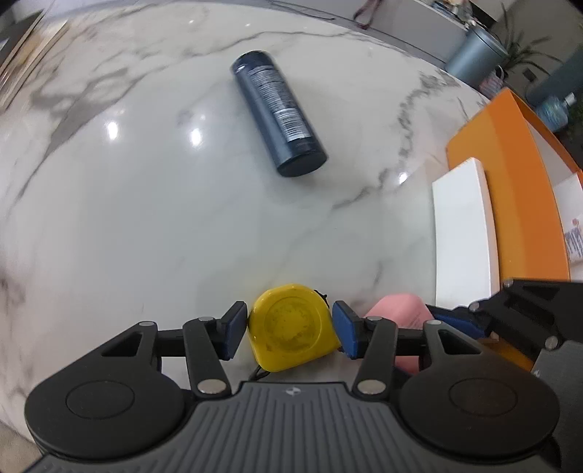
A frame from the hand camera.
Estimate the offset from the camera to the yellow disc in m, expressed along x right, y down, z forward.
(-0.001, 0.041, 0.137)
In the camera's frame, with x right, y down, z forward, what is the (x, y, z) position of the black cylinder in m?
(0.002, -0.066, 0.181)
